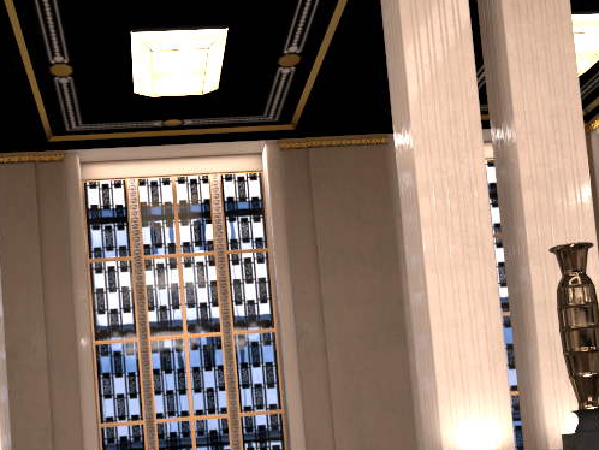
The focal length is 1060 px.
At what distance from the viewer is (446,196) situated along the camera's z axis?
10.4 metres

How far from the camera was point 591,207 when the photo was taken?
10.6 m

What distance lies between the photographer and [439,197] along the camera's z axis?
10.4 m

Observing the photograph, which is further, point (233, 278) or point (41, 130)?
point (233, 278)

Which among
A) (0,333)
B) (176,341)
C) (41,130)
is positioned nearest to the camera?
(0,333)

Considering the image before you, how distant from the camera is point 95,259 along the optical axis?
17191 mm

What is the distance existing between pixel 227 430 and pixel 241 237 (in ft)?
10.4

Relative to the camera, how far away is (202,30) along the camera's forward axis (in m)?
13.2

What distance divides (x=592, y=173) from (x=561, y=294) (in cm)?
950

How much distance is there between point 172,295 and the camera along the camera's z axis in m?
17.2

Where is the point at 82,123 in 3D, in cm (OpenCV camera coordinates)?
(-326, -151, 1617)

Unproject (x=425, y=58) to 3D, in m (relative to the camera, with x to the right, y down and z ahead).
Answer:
(1.22, -1.59, 10.71)

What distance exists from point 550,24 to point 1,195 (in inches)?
361

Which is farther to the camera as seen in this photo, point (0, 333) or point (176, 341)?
point (176, 341)

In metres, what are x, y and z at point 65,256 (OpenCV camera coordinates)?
(-3.65, 0.50, 16.52)

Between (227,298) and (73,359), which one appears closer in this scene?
(73,359)

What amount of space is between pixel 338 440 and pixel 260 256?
3.33 meters

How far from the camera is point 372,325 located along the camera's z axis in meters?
16.9

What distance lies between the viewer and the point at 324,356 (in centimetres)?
1671

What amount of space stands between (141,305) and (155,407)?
1678 mm

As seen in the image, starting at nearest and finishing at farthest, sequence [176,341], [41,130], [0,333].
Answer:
[0,333], [41,130], [176,341]

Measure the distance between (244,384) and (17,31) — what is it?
688cm

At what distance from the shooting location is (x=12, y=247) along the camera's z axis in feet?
53.8
